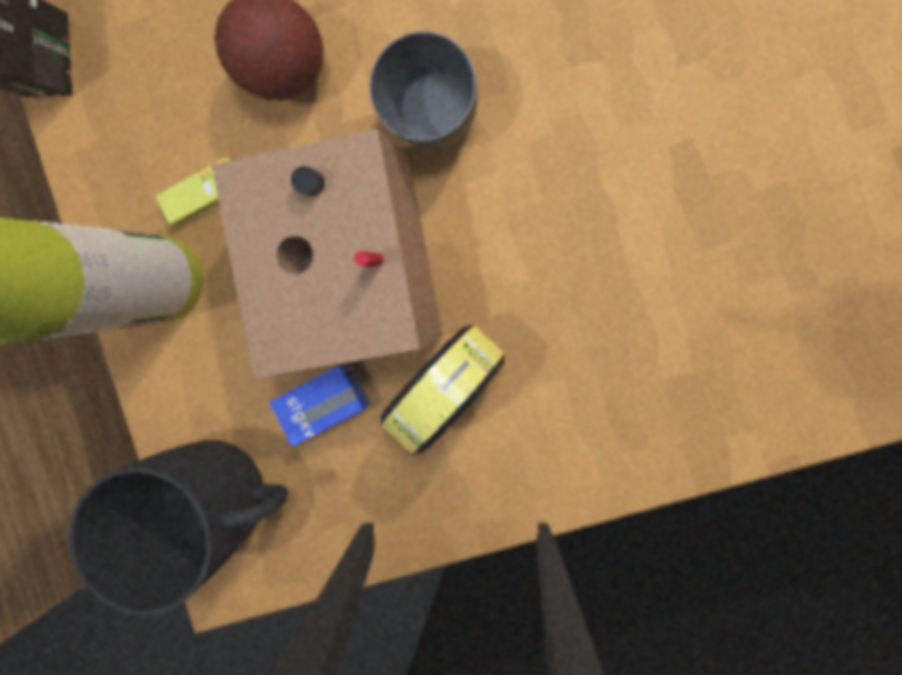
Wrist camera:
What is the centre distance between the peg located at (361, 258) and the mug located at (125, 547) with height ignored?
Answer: 22.5 centimeters
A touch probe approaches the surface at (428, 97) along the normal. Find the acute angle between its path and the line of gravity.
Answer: 0°
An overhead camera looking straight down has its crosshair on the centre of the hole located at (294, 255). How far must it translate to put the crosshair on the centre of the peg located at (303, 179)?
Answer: 4.3 centimeters
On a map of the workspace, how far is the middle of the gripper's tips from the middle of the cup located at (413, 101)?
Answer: 17.9 centimeters
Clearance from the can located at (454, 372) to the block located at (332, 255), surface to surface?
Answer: 0.8 centimeters
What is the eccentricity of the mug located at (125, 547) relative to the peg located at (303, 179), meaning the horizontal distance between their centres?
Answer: 24.1 centimeters
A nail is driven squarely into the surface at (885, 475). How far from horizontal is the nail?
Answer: 0°
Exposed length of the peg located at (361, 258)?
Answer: 2.9 centimeters
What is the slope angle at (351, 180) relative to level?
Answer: 0°
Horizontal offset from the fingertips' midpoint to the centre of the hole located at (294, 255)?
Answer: 14.5 centimeters
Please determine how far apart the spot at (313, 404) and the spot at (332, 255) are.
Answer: 12.0 centimeters
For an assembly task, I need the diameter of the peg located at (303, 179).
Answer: 1.6 centimeters
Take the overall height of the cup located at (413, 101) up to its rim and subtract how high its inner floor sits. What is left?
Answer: 5.0 centimeters
